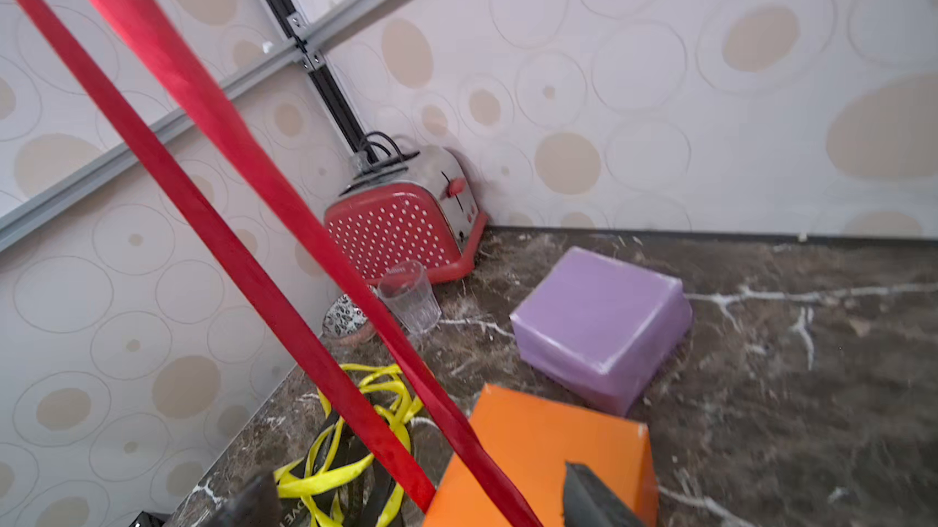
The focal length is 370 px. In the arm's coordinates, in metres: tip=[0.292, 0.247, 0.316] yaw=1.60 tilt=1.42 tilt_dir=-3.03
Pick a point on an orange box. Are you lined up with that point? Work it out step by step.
Orange box: pixel (551, 451)
Spot straight below the gripper: below the image
Offset right in the image ≈ 0.010 m
Offset up in the image ≈ 0.110 m
Image right, in the arm's axes = (cos(yaw), sin(yaw)) = (cos(1.60), sin(1.60)) = (-0.029, 1.000)
Image up, in the arm's axes = (-sin(yaw), cos(yaw)) = (-1.000, -0.029)
Move = offset right * image right + offset up * image up = 0.010 * (-0.029, 1.000) + 0.110 * (-1.000, -0.029) = (-0.110, 0.007) m
Goal = tip + move = (0.292, 0.247) + (-0.110, 0.007) = (0.182, 0.254) m
Length of the move = sqrt((-0.110)^2 + 0.007^2) = 0.110 m
Lined up (within 0.02 m)? 0.110 >= 0.02, so no
